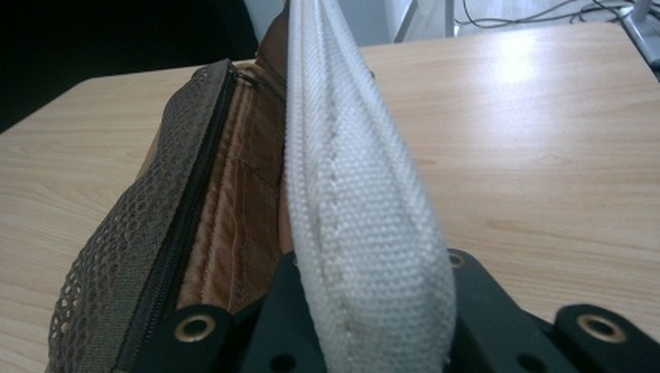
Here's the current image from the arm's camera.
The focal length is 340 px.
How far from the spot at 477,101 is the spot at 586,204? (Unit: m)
0.126 m
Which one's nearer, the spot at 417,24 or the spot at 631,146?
the spot at 631,146
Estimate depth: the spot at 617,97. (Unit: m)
0.248 m
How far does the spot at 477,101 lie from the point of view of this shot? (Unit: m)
0.285 m
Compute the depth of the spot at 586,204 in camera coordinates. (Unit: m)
0.191 m
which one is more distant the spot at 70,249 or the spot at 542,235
the spot at 70,249
